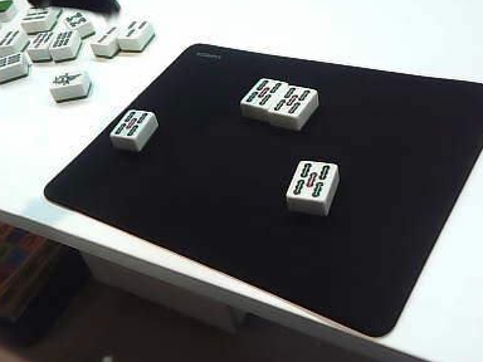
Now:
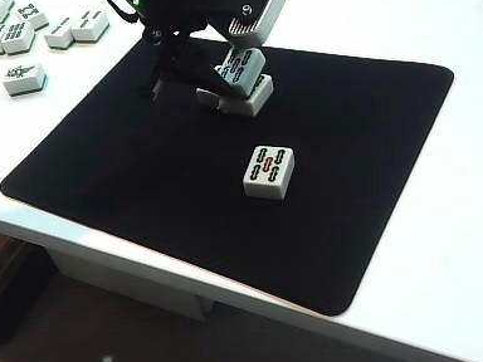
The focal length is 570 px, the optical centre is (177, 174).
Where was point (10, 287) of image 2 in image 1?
[44, 289]
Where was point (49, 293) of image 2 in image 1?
[82, 297]
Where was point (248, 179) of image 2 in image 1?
[291, 193]
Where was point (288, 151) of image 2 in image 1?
[333, 167]
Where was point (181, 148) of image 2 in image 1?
[223, 160]
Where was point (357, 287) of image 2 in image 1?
[402, 308]
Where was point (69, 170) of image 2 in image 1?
[112, 177]
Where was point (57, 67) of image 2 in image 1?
[102, 75]
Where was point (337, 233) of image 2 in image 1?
[382, 252]
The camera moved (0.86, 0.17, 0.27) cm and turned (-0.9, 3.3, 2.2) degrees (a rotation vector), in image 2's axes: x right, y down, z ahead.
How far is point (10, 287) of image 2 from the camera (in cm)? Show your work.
Match in image 1: (44, 289)
Lens distortion: small
Without the rotation = (44, 289) rotated by (0.9, -3.3, -2.2) degrees = (14, 287)
Disparity in x = 14 - 10 = 4 px, too small to triangulate
Depth: about 140.2 cm
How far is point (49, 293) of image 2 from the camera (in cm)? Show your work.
Match in image 1: (82, 297)
Lens distortion: small
Without the rotation = (82, 297) rotated by (0.9, -3.3, -2.2) degrees = (53, 293)
Disparity in x = 53 - 49 = 4 px, too small to triangulate
Depth: about 147.8 cm
